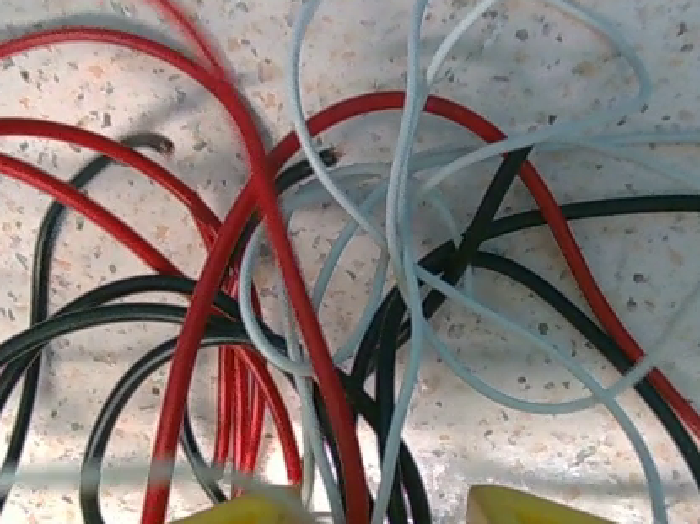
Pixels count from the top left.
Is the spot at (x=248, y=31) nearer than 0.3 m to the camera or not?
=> yep
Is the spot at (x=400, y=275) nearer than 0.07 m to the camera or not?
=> nope
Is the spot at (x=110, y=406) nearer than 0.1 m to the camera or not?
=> nope
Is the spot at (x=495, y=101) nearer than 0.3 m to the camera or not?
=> yep
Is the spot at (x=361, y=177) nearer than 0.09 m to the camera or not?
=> nope
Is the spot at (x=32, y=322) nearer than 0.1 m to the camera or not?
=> nope
